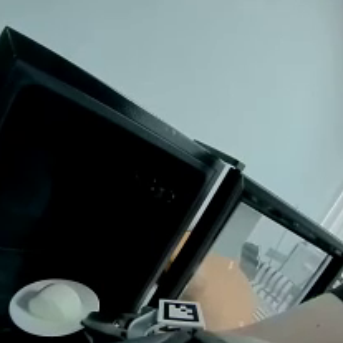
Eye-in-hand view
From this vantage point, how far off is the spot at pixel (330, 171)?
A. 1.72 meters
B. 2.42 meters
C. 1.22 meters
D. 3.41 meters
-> B.
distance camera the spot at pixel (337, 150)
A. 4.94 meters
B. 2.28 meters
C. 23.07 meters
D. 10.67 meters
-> B.
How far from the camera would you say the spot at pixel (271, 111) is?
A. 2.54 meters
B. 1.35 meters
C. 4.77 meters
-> B.
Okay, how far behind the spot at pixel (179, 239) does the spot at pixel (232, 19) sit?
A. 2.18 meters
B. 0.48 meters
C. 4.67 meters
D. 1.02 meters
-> B.
